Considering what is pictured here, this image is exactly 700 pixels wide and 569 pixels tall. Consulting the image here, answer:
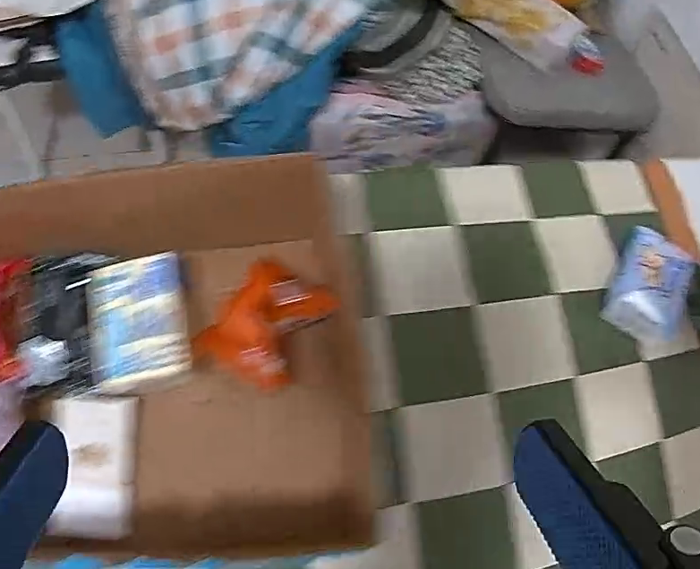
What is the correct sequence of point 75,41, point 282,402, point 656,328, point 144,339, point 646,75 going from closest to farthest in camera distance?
point 144,339, point 282,402, point 656,328, point 75,41, point 646,75

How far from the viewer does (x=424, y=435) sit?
40.0 centimetres

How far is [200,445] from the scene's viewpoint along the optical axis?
0.371 metres

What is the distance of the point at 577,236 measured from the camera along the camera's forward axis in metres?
0.483

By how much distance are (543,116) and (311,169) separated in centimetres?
72.7

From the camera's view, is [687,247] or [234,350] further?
[687,247]

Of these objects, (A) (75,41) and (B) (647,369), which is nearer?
(B) (647,369)

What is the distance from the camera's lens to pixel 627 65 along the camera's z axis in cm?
100.8

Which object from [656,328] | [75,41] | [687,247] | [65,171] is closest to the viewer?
[656,328]

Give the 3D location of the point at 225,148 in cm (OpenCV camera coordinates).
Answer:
(-24.3, -26.8, 103.7)

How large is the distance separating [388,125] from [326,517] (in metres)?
0.795

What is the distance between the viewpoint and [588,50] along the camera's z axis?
3.170ft

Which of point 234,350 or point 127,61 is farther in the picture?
point 127,61

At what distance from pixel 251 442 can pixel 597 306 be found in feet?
1.036

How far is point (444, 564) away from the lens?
0.363 m

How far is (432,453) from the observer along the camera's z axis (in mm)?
395

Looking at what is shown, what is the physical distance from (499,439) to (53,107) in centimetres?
145.8

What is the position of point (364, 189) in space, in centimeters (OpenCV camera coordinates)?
(1.4, -8.3, 47.6)

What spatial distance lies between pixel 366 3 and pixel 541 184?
0.502 m

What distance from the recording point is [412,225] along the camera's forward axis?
46.7cm

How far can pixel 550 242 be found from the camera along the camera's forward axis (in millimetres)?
477

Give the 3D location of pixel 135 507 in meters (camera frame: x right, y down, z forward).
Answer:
(-0.149, 0.161, 0.346)

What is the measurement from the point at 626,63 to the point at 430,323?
934 mm
